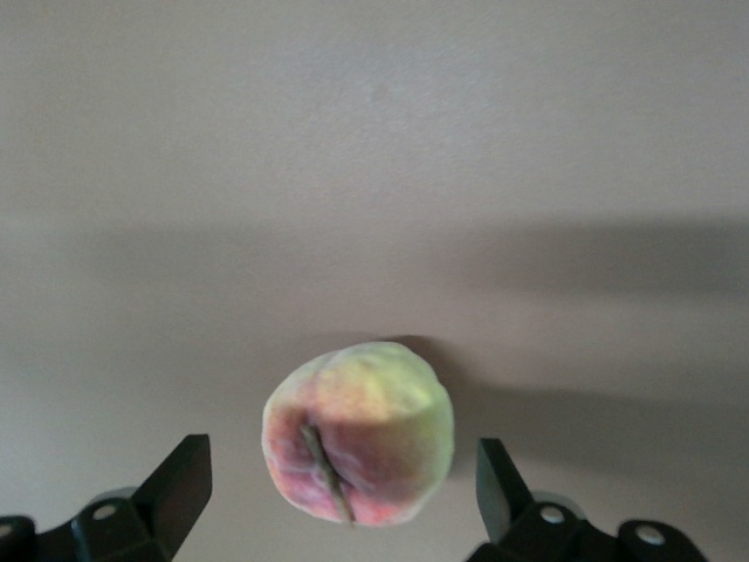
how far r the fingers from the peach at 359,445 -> Estimated at 0.2 inches.
